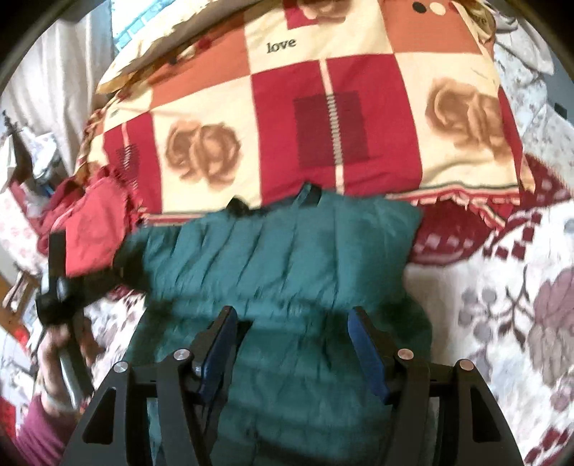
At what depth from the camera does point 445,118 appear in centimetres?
23.8

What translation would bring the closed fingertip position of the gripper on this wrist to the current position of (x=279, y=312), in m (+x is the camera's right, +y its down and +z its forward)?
(-0.012, 0.028, 0.112)

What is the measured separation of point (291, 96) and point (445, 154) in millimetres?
275

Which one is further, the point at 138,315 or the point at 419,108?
the point at 138,315

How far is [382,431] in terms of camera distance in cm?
12.1

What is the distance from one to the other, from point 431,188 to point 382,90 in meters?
0.183

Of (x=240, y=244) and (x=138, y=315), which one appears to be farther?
(x=138, y=315)

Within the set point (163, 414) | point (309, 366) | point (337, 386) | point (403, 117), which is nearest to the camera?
point (163, 414)

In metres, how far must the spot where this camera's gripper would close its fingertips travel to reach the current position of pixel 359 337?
0.047

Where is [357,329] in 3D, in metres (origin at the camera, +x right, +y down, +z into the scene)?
(0.033, 0.036, 0.098)

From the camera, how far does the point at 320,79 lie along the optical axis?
0.943 ft

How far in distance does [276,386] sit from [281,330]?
2.52 inches

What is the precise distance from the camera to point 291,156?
35.2cm

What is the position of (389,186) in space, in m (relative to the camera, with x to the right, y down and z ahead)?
(0.159, -0.108, 0.316)

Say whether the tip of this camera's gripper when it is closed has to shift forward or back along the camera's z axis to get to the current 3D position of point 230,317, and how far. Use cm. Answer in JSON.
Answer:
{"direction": "back", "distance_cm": 2.5}

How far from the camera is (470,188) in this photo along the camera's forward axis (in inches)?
9.98

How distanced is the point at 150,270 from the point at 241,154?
0.260m

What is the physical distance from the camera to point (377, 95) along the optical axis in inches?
10.78

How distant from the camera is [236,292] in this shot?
25.2 cm

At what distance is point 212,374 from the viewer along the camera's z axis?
7.2 cm

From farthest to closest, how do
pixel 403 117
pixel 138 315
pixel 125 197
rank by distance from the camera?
pixel 125 197
pixel 138 315
pixel 403 117

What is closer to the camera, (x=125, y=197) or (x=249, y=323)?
(x=249, y=323)

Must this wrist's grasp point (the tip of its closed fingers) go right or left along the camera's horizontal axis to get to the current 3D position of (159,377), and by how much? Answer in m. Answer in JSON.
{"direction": "left", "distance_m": 0.046}

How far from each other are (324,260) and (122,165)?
61.7 cm

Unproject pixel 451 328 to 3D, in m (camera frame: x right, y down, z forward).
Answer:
(0.174, 0.080, 0.181)

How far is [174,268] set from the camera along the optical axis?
28.0 centimetres

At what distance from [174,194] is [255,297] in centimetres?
35.8
